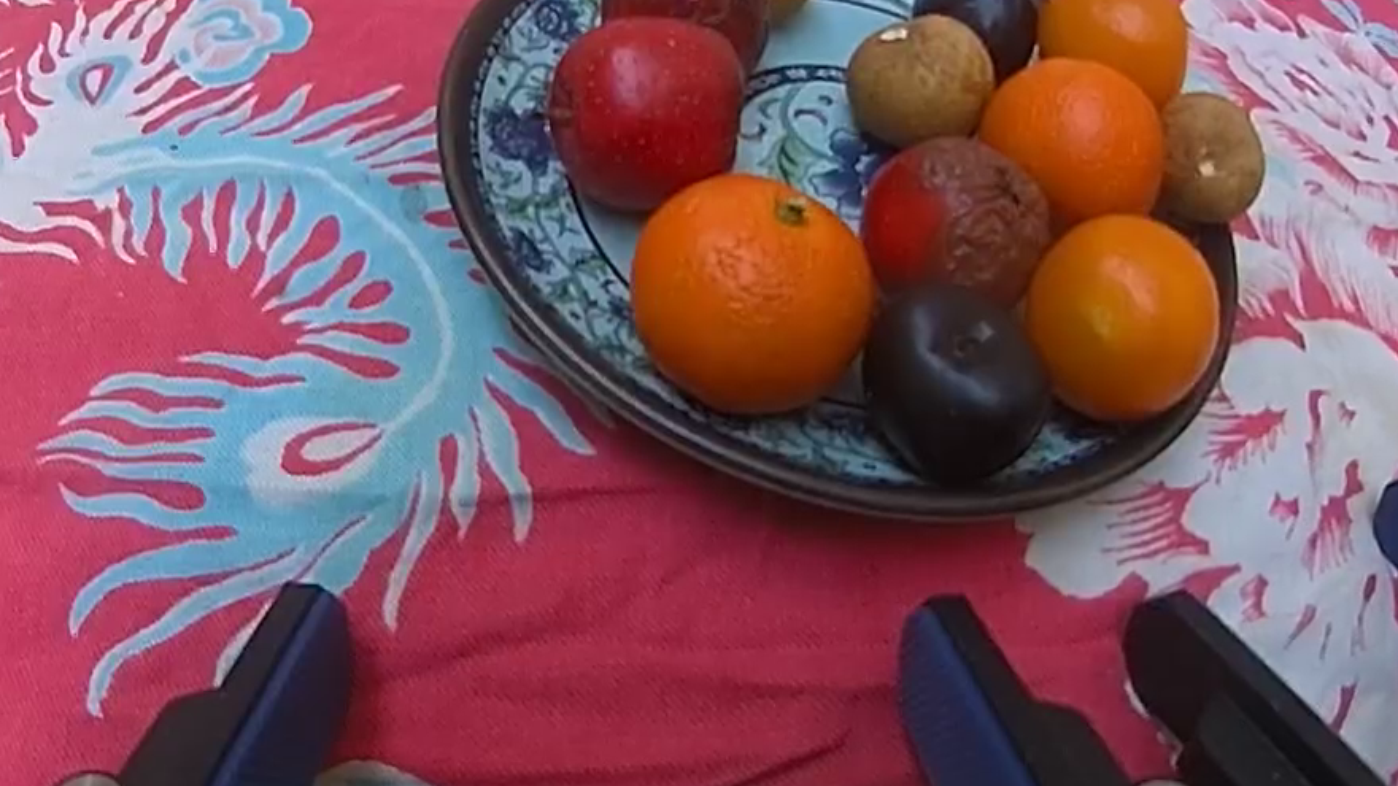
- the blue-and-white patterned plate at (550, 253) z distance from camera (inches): 5.9
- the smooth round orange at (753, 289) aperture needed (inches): 1.3
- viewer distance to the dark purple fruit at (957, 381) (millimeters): 121
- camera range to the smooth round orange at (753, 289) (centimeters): 12.3
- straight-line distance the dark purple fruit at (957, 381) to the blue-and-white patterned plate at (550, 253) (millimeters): 65
